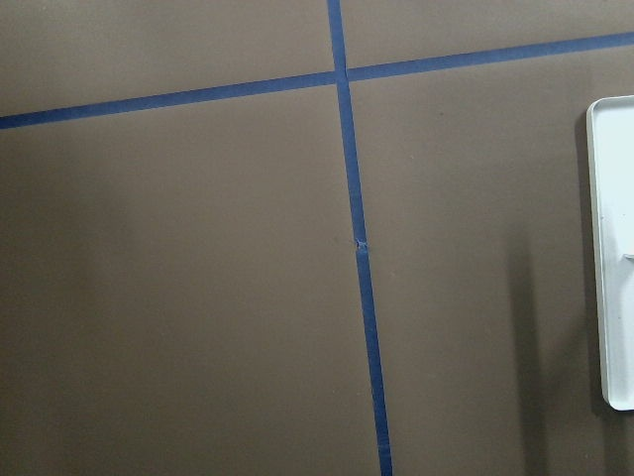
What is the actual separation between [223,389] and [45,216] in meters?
0.206

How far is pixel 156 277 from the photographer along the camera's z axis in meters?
0.380

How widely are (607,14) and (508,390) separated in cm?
30.2

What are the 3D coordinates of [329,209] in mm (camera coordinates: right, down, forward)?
(10, -25, 369)

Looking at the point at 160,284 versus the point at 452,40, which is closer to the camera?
the point at 452,40

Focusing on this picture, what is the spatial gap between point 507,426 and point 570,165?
0.214 m

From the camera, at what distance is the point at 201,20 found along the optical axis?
366 mm

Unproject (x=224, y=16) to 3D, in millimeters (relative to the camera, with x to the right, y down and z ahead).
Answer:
(-74, -177, 364)

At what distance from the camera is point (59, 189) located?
38.0 cm

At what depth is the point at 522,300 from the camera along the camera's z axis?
366mm

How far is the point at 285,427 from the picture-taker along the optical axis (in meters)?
0.382

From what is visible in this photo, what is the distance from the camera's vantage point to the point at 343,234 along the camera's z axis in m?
0.370

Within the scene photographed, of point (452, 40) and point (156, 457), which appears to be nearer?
point (452, 40)

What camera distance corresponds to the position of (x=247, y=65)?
0.366 m

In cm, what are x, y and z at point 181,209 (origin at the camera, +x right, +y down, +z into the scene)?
(-11.0, -2.5, 37.6)

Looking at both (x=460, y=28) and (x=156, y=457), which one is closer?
(x=460, y=28)

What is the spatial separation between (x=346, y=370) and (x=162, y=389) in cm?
15.4

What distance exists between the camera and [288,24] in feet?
1.188

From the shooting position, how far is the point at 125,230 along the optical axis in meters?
0.379

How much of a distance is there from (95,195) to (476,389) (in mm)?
348

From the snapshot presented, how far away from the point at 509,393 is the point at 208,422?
248 millimetres
